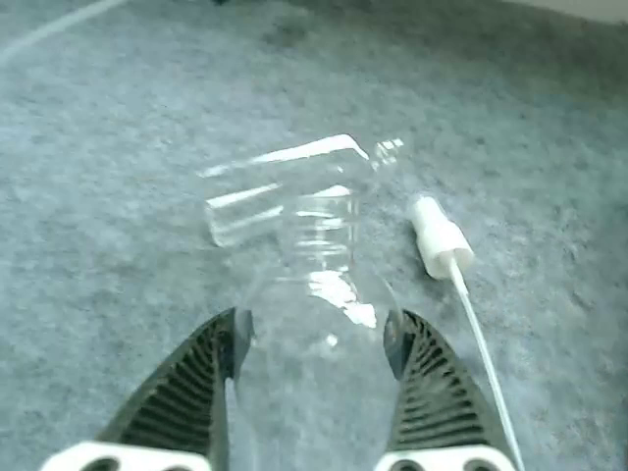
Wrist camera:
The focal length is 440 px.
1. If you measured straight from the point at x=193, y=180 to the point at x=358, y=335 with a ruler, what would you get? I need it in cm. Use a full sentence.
distance from the point at x=193, y=180 to the point at x=358, y=335 is roughly 18.6 cm
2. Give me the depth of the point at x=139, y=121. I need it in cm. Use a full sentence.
The picture puts the point at x=139, y=121 at a depth of 29.3 cm.
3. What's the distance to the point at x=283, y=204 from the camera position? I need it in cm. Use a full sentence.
Looking through the camera, the point at x=283, y=204 is about 24.9 cm away.
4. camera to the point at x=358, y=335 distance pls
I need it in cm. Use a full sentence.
The point at x=358, y=335 has a depth from the camera of 10.6 cm.
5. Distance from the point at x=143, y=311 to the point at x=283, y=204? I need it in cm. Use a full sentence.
The distance from the point at x=283, y=204 to the point at x=143, y=311 is 9.1 cm.
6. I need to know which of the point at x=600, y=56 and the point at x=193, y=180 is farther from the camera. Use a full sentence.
When the point at x=600, y=56 and the point at x=193, y=180 are compared by camera distance, the farther is the point at x=600, y=56.
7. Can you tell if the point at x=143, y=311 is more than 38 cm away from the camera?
no
